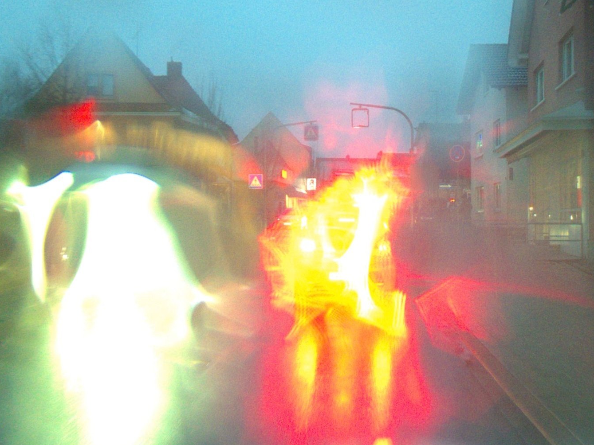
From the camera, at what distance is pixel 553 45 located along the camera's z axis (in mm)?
22414

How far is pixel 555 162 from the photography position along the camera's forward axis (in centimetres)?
2134

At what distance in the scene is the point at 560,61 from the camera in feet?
70.2

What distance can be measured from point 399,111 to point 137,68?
20.6 meters

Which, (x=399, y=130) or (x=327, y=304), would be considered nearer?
(x=327, y=304)

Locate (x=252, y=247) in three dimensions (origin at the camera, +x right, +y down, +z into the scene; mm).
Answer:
(-2480, 1314, 39721)

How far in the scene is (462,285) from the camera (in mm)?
13716

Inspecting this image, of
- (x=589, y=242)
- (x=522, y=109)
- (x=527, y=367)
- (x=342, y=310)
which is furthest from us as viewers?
(x=522, y=109)

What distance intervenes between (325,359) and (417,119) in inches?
894

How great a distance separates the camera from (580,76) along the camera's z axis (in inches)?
748

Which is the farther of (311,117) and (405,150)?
(311,117)

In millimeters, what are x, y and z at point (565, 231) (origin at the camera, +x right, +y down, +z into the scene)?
(8029, 257, 21165)

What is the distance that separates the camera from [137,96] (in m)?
45.8

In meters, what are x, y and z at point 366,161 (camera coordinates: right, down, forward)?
(3.19, -2.63, 32.65)

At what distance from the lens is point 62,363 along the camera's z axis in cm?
722

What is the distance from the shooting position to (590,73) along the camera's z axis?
58.9 ft

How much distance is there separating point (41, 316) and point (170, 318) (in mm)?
3563

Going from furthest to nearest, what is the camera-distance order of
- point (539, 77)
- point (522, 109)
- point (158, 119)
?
point (158, 119)
point (522, 109)
point (539, 77)

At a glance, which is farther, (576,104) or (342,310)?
(576,104)

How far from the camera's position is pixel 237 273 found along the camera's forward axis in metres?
39.5

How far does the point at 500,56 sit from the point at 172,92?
3055cm

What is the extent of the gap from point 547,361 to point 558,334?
1.52m

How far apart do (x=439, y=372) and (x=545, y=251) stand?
7.92 metres
